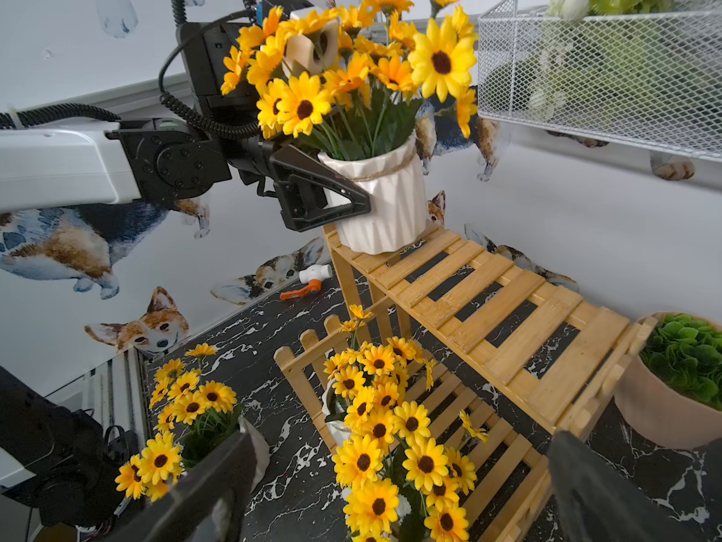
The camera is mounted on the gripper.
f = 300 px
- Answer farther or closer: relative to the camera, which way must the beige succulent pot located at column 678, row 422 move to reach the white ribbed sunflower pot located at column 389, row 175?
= closer
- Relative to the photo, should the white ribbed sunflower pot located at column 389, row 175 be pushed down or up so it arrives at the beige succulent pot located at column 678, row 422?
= down
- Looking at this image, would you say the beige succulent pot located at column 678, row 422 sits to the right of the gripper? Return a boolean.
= True
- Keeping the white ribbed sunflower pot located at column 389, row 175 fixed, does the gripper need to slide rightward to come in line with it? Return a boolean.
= False
